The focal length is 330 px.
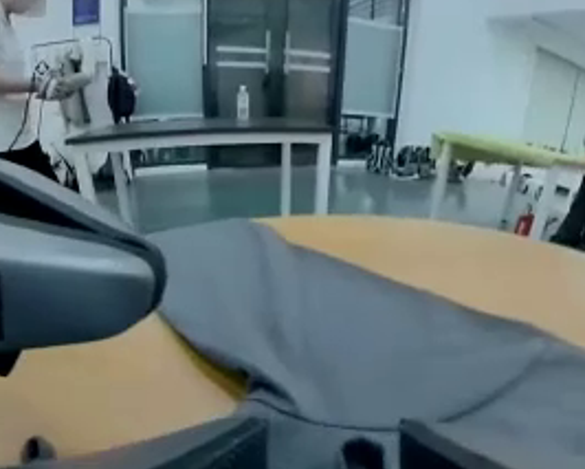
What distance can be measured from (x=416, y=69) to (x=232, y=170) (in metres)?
2.767

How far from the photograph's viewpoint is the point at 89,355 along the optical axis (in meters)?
0.209

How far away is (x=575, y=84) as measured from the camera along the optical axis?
4.762 m

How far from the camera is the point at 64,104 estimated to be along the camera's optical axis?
113.40 inches

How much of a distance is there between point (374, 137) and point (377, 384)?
16.094 ft

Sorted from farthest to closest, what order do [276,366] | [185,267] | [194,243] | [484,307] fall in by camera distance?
[194,243] > [185,267] > [484,307] > [276,366]

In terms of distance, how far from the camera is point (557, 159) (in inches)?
57.10

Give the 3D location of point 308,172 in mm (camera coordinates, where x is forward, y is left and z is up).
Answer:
(4287, -208, 802)

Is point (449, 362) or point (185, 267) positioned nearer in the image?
point (449, 362)

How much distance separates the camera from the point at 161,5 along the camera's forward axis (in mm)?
3333

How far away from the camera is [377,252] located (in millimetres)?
363

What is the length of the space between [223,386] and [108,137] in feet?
4.574

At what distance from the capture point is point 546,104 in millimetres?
4784

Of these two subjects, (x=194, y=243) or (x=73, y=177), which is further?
(x=73, y=177)

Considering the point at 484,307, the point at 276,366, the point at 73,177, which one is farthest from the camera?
the point at 73,177

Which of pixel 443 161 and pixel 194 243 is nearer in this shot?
pixel 194 243

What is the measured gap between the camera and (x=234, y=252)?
0.332 m

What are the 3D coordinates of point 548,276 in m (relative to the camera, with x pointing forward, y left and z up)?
(0.317, -0.295, -0.044)

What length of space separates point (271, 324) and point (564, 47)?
700.0cm

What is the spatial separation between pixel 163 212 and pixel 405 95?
3.482m

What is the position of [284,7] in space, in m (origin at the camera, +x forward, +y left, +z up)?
(3.633, 0.136, 2.722)

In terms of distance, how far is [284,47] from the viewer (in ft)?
12.558

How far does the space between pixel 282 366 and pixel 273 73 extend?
4.277 meters
